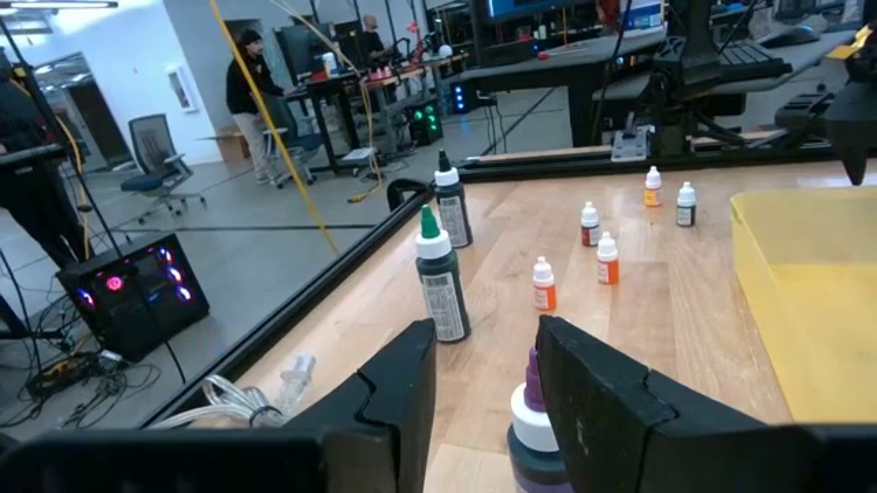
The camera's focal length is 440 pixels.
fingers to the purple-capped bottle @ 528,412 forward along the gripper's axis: 3.1 in
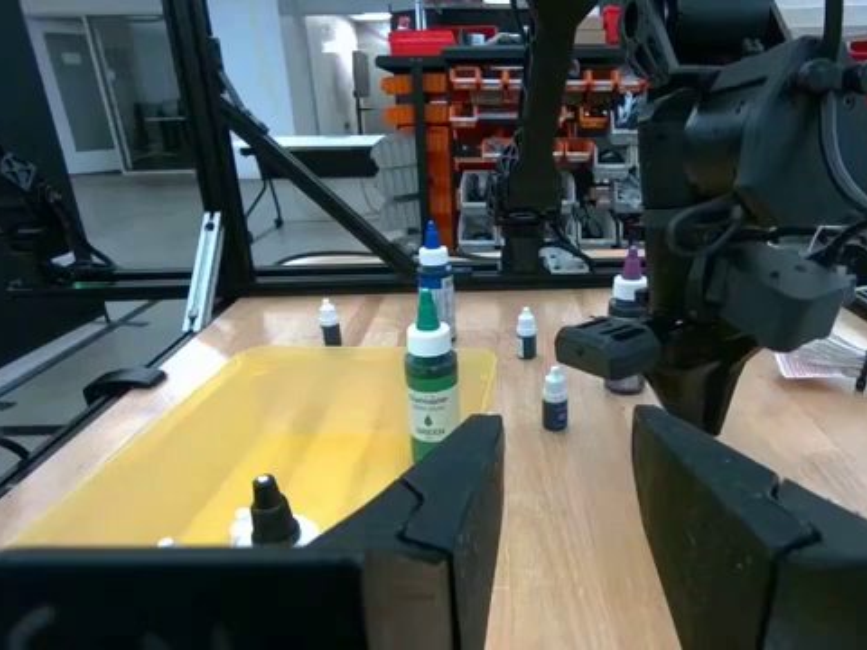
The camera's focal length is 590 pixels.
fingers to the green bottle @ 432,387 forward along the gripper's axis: 9.2 in
